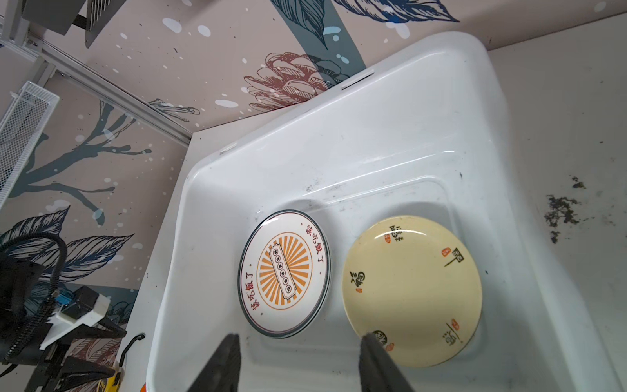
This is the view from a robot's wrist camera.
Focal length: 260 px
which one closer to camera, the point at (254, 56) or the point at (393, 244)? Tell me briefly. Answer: The point at (393, 244) is closer to the camera.
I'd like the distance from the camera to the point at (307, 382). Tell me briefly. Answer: Roughly 34.7 cm from the viewpoint.
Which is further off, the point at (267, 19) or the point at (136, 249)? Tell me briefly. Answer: Probably the point at (136, 249).
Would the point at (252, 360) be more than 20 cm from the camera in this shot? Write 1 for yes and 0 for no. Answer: 1
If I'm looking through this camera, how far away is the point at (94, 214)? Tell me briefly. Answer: About 66.3 cm.
